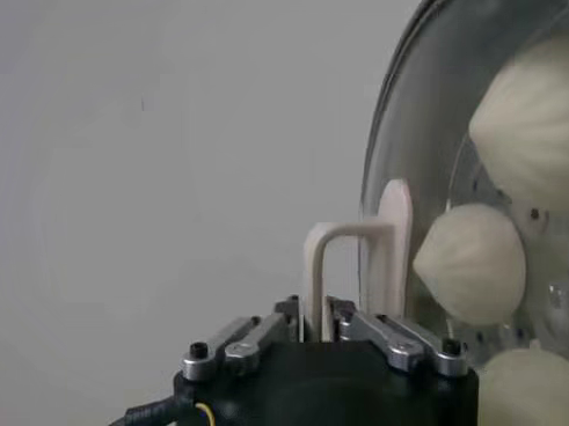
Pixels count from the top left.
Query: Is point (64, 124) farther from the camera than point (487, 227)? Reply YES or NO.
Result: YES
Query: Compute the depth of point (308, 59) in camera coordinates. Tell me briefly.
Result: The depth is 48.4 cm.
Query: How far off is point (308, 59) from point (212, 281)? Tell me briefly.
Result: I get 32.0 cm.
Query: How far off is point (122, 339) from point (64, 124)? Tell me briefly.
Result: Just about 29.8 cm.
